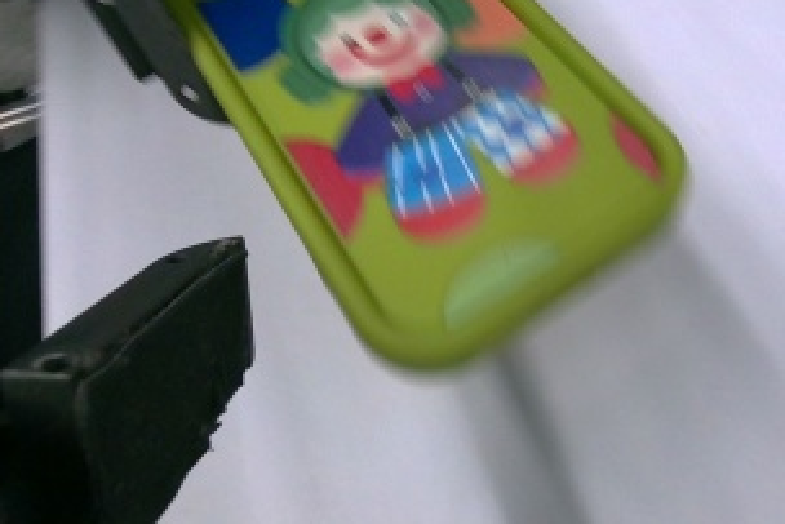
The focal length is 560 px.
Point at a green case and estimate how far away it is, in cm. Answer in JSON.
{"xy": [471, 166], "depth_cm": 11.7}
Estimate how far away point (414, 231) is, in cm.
11.1
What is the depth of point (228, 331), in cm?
8.0
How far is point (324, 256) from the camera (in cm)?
10.6
